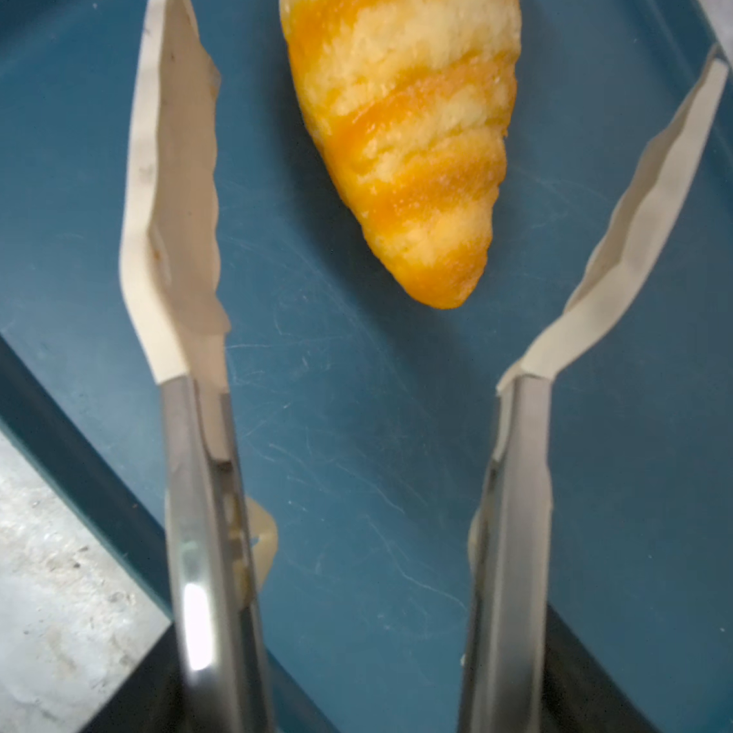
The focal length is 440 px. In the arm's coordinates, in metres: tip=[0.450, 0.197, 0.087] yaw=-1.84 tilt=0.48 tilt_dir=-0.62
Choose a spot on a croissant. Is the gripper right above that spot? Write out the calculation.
Croissant: at (400, 34)
Where the gripper would land: (332, 493)
Error right in the image ≈ 0.012 m
Error up in the image ≈ 0.119 m
Image right, in the arm's axes = (cos(yaw), sin(yaw)) = (cos(-1.84), sin(-1.84)) = (-0.266, -0.964)
Image up, in the arm's axes = (-sin(yaw), cos(yaw)) = (0.964, -0.266)
Move = error right × image right + error up × image up = 0.012 × (-0.266, -0.964) + 0.119 × (0.964, -0.266) = (0.112, -0.043) m
Target = tip + move = (0.450, 0.197) + (0.112, -0.043) = (0.562, 0.154) m
Distance to move = √(0.112² + (-0.043)²) = 0.120 m
Lined up (within 0.02 m)? 0.120 ≥ 0.02, so no
